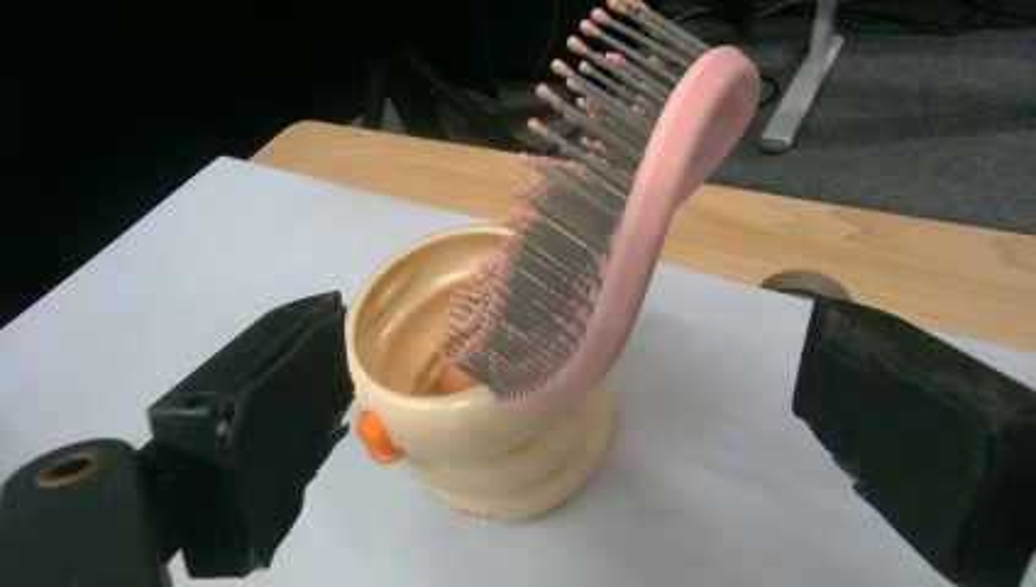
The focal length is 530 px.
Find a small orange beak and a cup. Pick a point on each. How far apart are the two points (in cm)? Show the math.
Small orange beak: pixel (372, 434), depth ≈ 17.8 cm
Cup: pixel (502, 463), depth ≈ 19.2 cm
Offset in the image plane ≈ 4.5 cm
Depth offset = 19.2 - 17.8 = 1.4 cm
Straight-line distance = √(offset in the image plane² + depth offset²) = √(4.5² + 1.4²) = 4.7 cm
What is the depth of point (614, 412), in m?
0.25
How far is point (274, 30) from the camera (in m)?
1.19
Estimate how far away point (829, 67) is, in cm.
137.0
